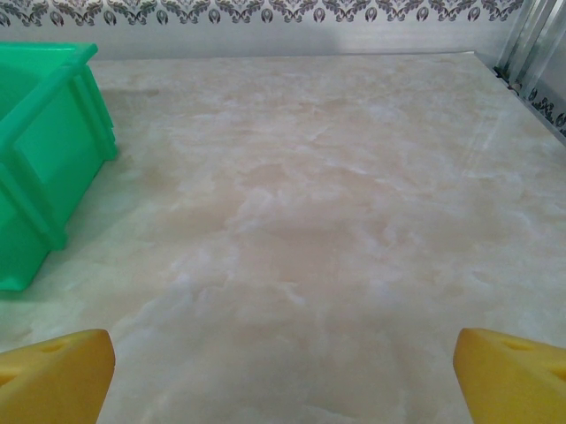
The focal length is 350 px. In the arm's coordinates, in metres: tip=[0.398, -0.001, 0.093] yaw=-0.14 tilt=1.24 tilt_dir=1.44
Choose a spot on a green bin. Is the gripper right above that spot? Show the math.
Green bin: at (56, 124)
Spot straight below the gripper: below the image
Gap right in the image ~ -0.140 m
Gap up in the image ~ 0.148 m
Image right, in the arm's axes = (cos(yaw), sin(yaw)) = (cos(-0.14), sin(-0.14)) = (0.990, -0.140)
Image up, in the arm's axes = (-sin(yaw), cos(yaw)) = (0.140, 0.990)
Move = gap right * image right + gap up * image up = -0.140 * (0.990, -0.140) + 0.148 * (0.140, 0.990) = (-0.118, 0.166) m
Target = tip + move = (0.398, -0.001) + (-0.118, 0.166) = (0.280, 0.165) m
Length of the move = sqrt((-0.118)**2 + 0.166**2) = 0.204 m
Lined up (within 0.02 m)? 0.204 >= 0.02, so no
